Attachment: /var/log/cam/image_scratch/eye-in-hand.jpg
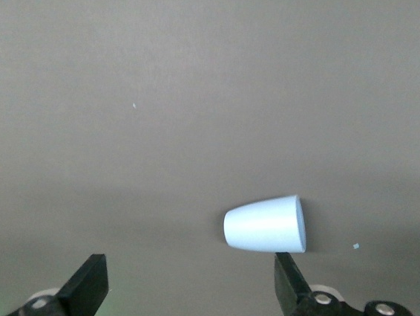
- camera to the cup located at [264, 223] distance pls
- 15.2 inches
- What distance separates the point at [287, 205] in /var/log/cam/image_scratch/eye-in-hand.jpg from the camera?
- 15.3 inches
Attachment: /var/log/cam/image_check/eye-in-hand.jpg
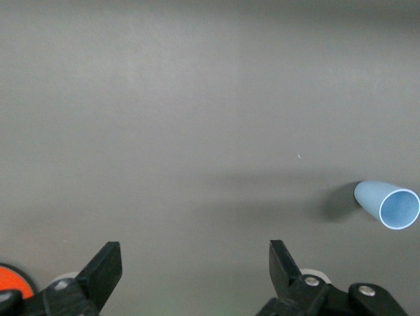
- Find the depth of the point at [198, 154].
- 21.0 inches
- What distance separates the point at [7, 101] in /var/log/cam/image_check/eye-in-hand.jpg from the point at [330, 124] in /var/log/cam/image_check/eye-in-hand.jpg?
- 25.8 inches
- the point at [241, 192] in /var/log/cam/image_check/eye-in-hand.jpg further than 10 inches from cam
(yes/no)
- yes
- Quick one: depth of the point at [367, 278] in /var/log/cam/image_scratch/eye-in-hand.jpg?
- 16.5 inches
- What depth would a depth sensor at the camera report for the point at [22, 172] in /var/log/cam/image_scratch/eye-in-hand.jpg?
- 22.2 inches
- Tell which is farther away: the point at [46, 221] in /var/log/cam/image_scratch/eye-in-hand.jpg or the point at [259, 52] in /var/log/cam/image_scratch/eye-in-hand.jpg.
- the point at [46, 221] in /var/log/cam/image_scratch/eye-in-hand.jpg
